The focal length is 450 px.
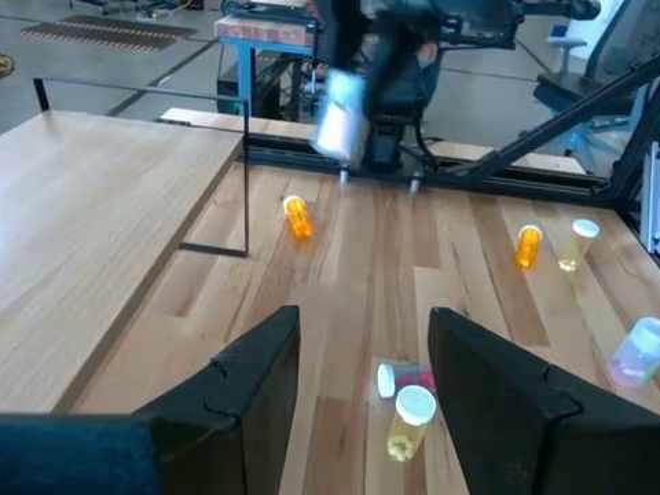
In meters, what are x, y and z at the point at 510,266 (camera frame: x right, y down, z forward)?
(0.220, 0.023, 0.541)

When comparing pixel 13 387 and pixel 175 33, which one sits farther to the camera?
pixel 175 33

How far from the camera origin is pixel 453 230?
1.959 ft

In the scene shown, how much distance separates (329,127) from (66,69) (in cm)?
394.1

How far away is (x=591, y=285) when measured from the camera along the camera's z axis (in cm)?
52.4

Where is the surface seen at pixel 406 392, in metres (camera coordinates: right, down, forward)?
(0.053, 0.101, 0.308)

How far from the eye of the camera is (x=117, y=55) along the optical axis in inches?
150.03

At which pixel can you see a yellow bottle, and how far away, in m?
[410, 421], 0.295 m

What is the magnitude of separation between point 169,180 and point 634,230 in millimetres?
635

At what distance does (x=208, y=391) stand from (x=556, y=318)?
487mm

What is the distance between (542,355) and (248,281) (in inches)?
12.07

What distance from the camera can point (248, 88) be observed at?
5.637ft

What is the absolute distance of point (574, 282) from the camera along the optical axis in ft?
1.73

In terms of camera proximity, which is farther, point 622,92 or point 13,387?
point 622,92

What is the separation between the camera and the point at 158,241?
0.28 metres

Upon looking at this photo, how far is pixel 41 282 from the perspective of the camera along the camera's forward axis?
0.806 feet

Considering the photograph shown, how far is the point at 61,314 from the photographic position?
229mm

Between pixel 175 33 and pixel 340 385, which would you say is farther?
pixel 175 33
